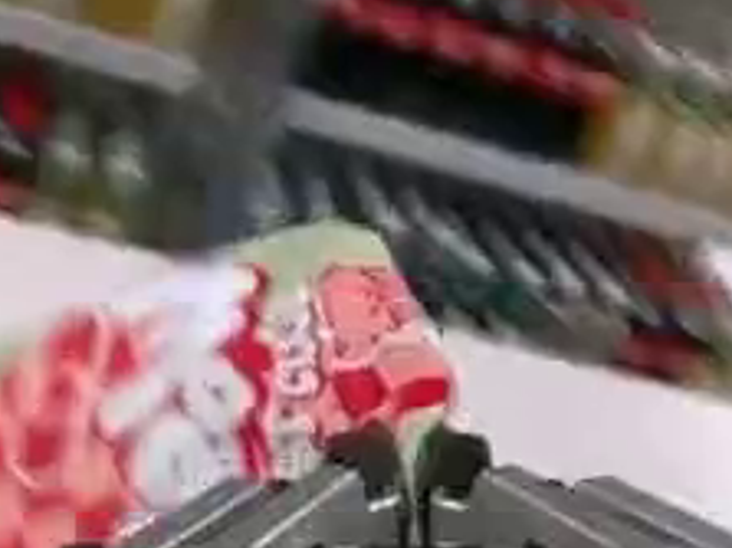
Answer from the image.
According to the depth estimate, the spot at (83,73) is 1.4m from the camera.
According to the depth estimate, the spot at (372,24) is 1.3m from the camera.
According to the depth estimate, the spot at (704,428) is 0.7m from the camera.
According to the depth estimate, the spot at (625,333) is 1.5m from the camera.
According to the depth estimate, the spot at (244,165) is 1.2m from the camera.
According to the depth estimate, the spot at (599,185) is 1.4m from the camera.
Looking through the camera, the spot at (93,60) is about 1.2m away.
